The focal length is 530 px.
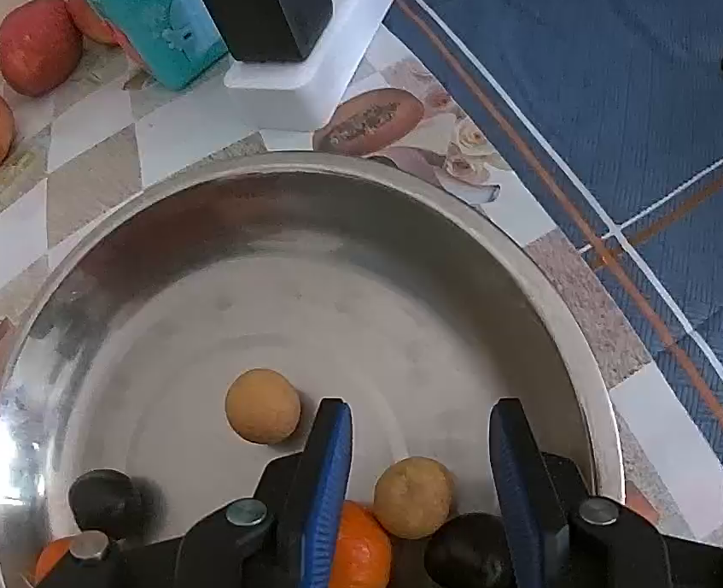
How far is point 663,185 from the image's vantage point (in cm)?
18.4

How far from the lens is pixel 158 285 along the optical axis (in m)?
0.21

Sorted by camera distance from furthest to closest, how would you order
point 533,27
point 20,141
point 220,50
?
point 20,141, point 220,50, point 533,27

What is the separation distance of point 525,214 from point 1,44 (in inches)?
15.14

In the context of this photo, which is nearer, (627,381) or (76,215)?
(627,381)

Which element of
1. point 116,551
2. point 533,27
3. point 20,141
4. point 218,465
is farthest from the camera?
point 20,141

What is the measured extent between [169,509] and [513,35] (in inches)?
10.56

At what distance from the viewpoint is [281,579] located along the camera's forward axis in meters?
0.07

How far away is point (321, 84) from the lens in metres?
0.23

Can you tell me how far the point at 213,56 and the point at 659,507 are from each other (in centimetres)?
30.7

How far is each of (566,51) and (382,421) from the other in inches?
7.68

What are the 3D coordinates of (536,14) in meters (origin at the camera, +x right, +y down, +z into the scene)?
(0.091, -0.150, 0.241)

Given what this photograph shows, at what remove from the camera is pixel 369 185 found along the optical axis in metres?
0.18

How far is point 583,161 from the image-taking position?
19.8cm

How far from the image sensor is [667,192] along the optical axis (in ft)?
0.60

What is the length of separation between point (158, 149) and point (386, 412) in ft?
0.61

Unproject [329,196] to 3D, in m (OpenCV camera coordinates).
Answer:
(-0.012, -0.035, 0.187)

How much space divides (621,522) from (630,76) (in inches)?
8.55

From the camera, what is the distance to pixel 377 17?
259mm

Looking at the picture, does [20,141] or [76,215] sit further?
[20,141]

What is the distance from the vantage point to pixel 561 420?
0.452 ft

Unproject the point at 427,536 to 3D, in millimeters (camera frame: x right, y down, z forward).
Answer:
(18, 71, 141)

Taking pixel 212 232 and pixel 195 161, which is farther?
pixel 195 161
